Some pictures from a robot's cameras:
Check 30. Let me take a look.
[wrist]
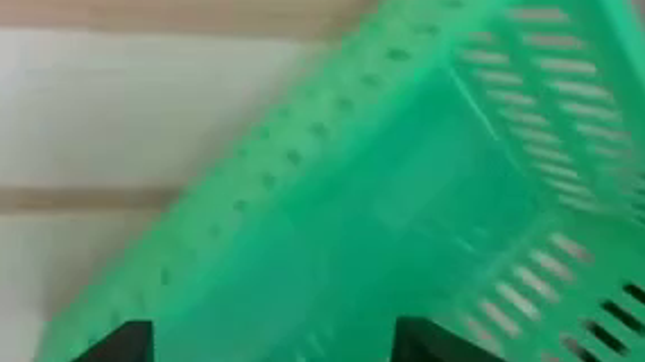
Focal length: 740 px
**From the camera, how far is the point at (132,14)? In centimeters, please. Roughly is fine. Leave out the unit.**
17

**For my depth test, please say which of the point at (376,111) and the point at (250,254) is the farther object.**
point at (250,254)

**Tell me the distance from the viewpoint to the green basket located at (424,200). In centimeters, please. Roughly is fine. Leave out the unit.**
23

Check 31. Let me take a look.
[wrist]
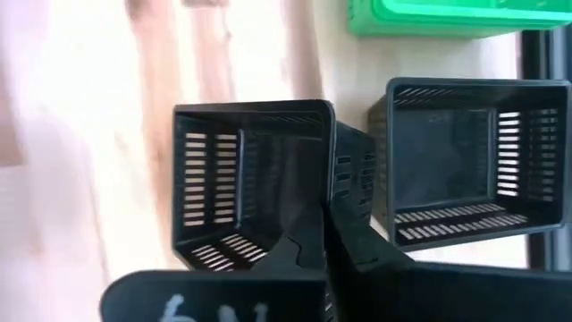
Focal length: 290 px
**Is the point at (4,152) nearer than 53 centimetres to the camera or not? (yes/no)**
yes

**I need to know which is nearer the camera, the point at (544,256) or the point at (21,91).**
point at (21,91)

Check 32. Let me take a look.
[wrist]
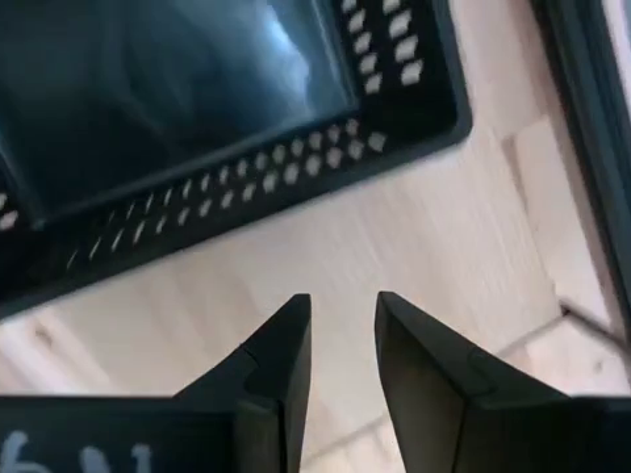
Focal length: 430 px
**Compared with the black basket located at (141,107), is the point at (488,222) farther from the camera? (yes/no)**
yes

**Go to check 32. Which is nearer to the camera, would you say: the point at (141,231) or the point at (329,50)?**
point at (141,231)

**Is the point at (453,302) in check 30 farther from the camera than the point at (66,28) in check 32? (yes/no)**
yes

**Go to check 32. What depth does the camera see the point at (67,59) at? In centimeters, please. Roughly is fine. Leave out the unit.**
18

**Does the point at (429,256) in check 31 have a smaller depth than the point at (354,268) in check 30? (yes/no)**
no

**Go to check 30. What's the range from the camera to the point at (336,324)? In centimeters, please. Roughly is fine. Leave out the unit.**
23

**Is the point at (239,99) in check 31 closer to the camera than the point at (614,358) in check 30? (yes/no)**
no

